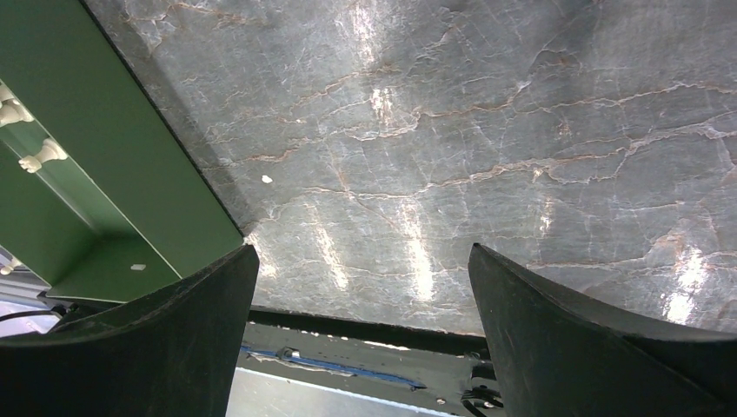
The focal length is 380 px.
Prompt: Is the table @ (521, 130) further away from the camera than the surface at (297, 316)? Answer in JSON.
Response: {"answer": false}

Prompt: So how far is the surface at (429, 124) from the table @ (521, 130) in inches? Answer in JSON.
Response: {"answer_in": 1.6}

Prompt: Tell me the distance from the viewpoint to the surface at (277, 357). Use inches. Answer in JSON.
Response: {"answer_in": 16.7}

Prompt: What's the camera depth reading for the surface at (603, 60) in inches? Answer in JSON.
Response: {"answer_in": 5.5}

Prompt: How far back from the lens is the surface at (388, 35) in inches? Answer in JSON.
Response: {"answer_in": 6.2}

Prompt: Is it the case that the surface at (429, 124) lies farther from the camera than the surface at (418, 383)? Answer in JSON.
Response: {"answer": false}

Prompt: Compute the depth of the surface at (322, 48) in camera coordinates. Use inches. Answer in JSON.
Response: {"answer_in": 6.7}

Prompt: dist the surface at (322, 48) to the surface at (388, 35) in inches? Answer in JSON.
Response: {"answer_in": 1.3}

